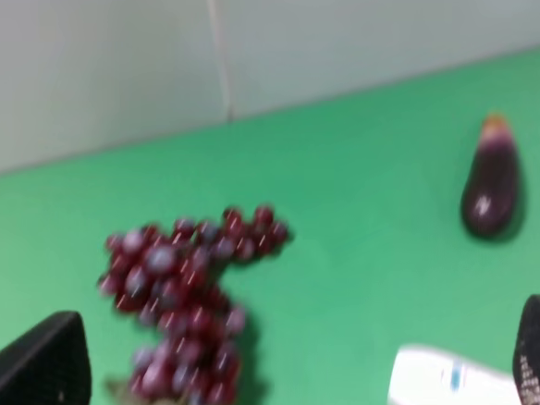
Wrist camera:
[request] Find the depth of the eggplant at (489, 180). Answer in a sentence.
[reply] It's about 0.381 meters away.
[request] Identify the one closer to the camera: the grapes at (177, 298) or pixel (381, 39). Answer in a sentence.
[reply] The grapes at (177, 298) are closer.
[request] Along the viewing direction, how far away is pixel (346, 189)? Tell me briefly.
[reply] 0.444 meters or so.
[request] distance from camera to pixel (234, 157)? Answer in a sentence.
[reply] The camera is 0.492 meters from pixel (234, 157).
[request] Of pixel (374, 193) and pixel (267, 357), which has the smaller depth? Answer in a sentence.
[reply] Pixel (267, 357) is the nearer one.
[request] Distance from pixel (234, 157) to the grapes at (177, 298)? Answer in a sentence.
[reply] That's roughly 0.193 meters.
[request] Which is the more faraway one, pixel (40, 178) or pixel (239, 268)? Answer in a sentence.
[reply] Pixel (40, 178) is the more distant one.
